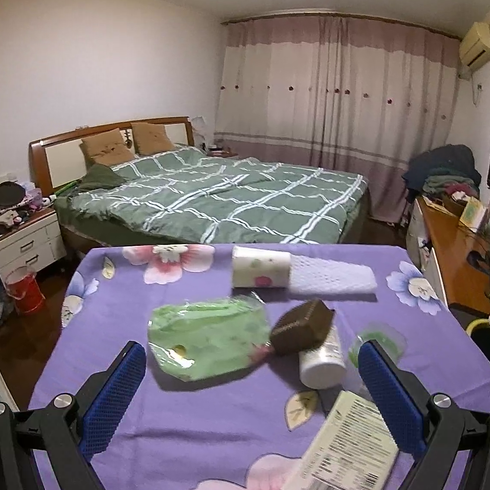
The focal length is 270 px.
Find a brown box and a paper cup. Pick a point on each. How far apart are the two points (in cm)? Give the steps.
Brown box: at (303, 327), depth: about 26.0 cm
Paper cup: at (260, 266), depth: about 38.2 cm
Gap in the image plane: about 7.4 cm
Depth gap = 38.2 - 26.0 = 12.2 cm
Total distance = sqrt(gap in the image plane^2 + depth gap^2) = sqrt(7.4^2 + 12.2^2) = 14.3 cm
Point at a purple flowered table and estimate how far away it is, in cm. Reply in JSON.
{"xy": [121, 290], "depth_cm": 38.8}
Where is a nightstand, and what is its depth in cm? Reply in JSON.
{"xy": [25, 242], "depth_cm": 131.0}
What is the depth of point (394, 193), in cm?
257.8
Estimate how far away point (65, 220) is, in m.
1.49
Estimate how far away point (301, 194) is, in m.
1.45
